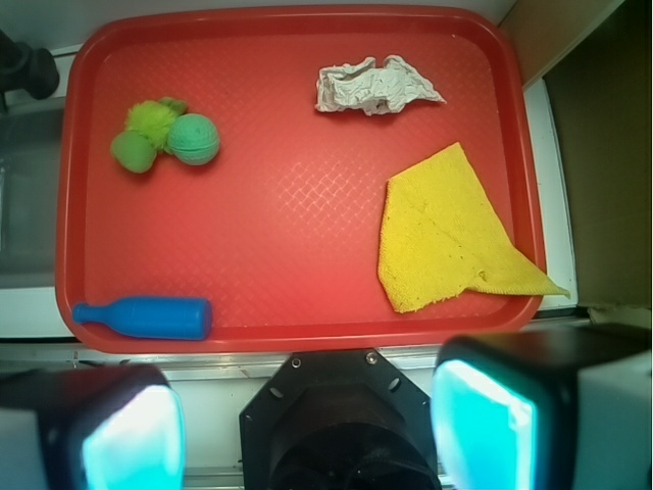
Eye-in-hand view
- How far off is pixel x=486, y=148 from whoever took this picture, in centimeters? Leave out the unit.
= 29.3
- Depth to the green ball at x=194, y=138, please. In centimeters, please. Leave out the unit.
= 25.3
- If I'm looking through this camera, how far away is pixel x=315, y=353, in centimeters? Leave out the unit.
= 26.3
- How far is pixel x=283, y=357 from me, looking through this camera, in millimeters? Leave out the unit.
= 275
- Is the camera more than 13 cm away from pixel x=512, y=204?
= Yes
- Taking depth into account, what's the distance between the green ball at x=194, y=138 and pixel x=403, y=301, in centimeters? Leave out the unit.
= 20.9
